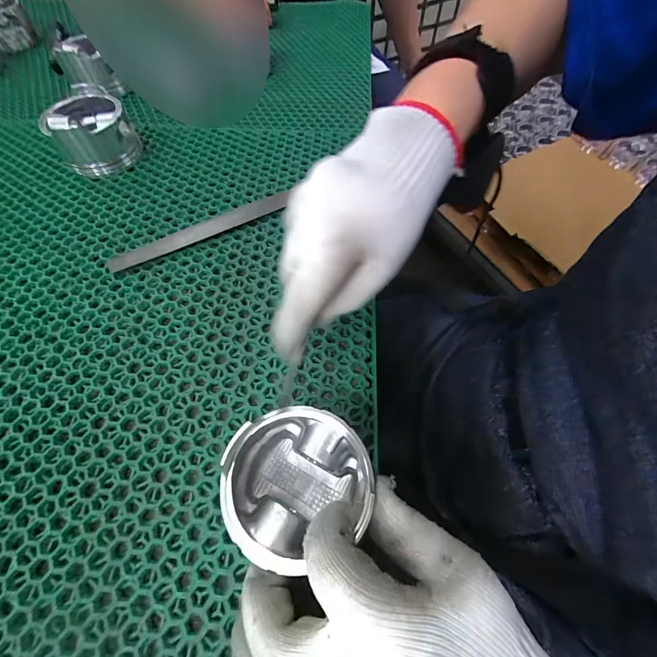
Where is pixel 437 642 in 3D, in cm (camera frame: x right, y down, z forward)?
(4.2, 12.0, 12.6)

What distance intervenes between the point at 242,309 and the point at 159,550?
0.17m

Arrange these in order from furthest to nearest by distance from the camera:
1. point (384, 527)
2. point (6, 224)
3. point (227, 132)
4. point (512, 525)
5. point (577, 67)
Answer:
1. point (227, 132)
2. point (6, 224)
3. point (512, 525)
4. point (577, 67)
5. point (384, 527)

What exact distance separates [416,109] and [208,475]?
0.841 ft

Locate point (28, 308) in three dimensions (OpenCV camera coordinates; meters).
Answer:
(-0.248, -0.017, 0.270)

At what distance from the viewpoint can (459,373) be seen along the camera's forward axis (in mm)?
354

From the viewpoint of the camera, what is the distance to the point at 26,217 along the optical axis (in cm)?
31.9

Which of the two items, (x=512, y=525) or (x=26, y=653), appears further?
(x=512, y=525)

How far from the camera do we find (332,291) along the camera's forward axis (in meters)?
0.18

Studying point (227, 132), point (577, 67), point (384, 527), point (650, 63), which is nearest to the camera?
point (384, 527)

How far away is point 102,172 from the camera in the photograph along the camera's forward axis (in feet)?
1.14

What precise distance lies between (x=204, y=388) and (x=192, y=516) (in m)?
0.08

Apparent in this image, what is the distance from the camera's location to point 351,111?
416 mm

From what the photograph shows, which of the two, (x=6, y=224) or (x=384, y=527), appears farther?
(x=6, y=224)

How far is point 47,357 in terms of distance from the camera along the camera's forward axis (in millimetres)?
249

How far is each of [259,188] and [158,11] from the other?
32.9 cm

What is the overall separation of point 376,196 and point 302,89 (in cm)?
37.4

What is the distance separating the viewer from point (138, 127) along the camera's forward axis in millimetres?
391

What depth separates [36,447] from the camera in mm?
218

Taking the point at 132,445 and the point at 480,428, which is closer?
the point at 132,445

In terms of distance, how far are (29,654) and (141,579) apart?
5.8cm

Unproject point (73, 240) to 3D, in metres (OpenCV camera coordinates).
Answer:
(-0.237, -0.082, 0.304)

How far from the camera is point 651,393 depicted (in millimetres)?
154
